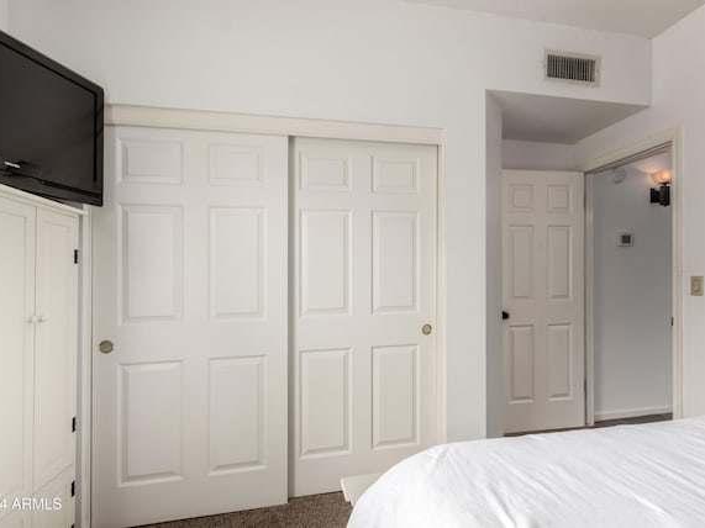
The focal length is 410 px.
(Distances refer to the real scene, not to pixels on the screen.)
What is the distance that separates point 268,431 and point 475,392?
1.18 meters

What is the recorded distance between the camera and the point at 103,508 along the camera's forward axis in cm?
201

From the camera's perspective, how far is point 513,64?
93.5 inches

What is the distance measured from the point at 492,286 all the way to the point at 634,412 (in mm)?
2104

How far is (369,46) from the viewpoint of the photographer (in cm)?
221

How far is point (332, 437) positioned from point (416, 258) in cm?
112

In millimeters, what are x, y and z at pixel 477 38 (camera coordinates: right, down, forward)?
(725, -1306, 2323)

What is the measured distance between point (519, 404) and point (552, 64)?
238 centimetres

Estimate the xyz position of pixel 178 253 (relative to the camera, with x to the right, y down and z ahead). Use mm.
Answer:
(-884, -53, 2101)

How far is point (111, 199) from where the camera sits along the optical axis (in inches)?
80.0

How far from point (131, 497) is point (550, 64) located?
10.8 feet

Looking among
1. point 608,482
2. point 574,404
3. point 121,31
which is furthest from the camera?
point 574,404

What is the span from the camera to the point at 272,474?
7.09 ft

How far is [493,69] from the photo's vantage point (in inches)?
92.7

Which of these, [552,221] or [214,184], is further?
[552,221]

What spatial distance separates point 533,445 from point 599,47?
2516 mm

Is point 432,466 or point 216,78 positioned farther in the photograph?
point 216,78

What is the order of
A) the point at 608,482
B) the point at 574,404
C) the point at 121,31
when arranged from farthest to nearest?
the point at 574,404
the point at 121,31
the point at 608,482

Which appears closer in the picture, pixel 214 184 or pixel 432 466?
pixel 432 466

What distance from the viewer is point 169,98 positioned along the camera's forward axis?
6.67 feet

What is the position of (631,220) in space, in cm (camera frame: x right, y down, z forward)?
(239, -37, 338)

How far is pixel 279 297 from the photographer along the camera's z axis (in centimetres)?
218

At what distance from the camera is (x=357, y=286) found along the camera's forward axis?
2.30 m
